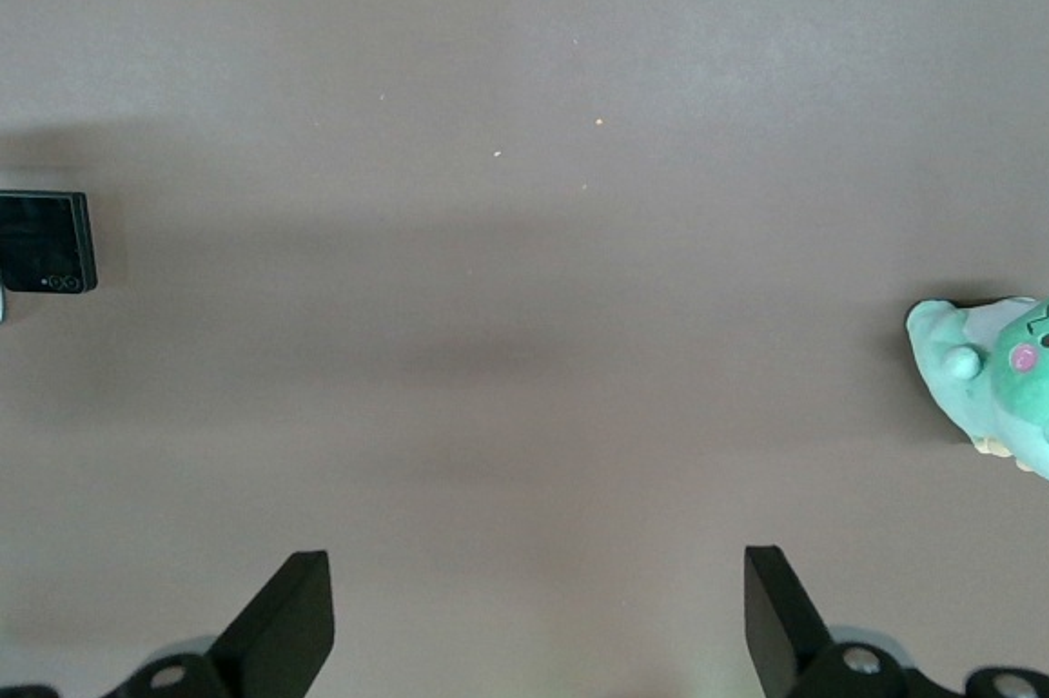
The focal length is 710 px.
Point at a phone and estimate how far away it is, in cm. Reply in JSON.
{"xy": [42, 242], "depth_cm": 56.7}
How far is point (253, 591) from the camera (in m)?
0.658
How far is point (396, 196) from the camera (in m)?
0.561
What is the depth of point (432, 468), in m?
0.618
